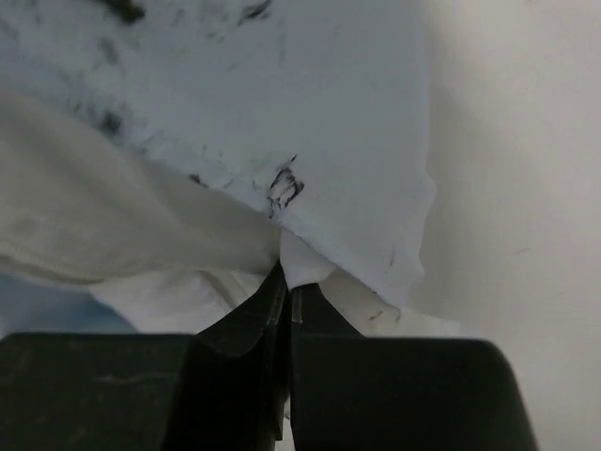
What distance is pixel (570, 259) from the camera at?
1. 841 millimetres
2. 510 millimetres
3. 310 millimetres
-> 3
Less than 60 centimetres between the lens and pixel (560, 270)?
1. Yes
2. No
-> 1
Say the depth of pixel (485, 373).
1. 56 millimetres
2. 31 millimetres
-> 2
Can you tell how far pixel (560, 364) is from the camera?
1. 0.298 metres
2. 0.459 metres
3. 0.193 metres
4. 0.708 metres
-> 1
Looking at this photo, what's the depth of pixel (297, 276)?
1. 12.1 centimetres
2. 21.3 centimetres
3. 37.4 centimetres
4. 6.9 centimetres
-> 1
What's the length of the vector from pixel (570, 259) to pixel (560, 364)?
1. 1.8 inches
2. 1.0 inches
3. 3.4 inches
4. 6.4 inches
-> 3
